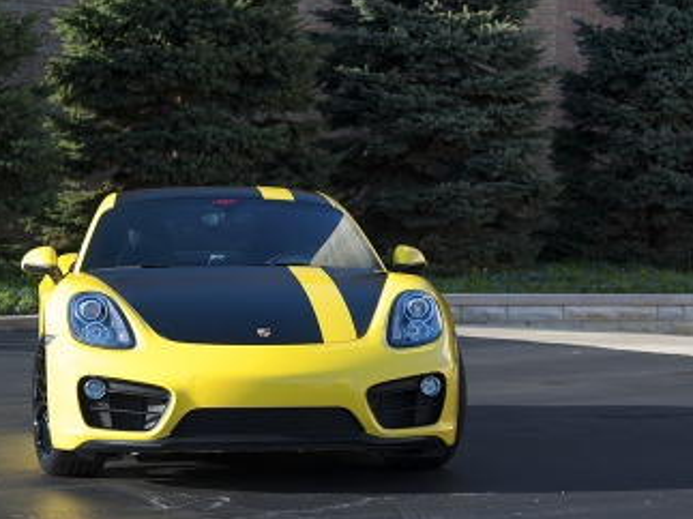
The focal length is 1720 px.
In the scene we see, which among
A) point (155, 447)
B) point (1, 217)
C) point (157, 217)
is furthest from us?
point (1, 217)

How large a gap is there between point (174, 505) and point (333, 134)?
67.2 feet

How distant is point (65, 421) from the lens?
784 cm

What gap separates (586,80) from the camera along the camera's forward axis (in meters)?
29.2

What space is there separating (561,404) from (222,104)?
42.7 feet

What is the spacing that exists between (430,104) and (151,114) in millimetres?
4060

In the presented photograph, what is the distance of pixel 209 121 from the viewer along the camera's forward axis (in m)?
23.2

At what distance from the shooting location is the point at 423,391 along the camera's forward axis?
26.2ft

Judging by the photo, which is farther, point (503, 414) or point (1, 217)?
point (1, 217)

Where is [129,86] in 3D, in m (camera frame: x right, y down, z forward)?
(-2.92, -2.33, 23.03)

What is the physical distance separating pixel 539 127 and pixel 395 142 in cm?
654

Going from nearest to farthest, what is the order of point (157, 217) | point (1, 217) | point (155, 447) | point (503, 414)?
point (155, 447)
point (157, 217)
point (503, 414)
point (1, 217)

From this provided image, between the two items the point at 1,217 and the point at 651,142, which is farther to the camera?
the point at 651,142

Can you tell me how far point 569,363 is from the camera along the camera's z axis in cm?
1541

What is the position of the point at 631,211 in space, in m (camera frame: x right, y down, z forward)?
(4.63, -0.78, 28.20)

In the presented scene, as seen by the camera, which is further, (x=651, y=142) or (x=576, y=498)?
(x=651, y=142)

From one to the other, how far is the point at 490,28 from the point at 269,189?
15.8m

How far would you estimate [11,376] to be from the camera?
1324 cm

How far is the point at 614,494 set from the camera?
26.2 ft

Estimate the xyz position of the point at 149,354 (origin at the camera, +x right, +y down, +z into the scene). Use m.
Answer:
(-0.89, 0.43, 7.68)

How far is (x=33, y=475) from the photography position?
8330 mm

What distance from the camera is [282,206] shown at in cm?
950

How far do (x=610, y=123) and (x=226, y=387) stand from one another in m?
21.7
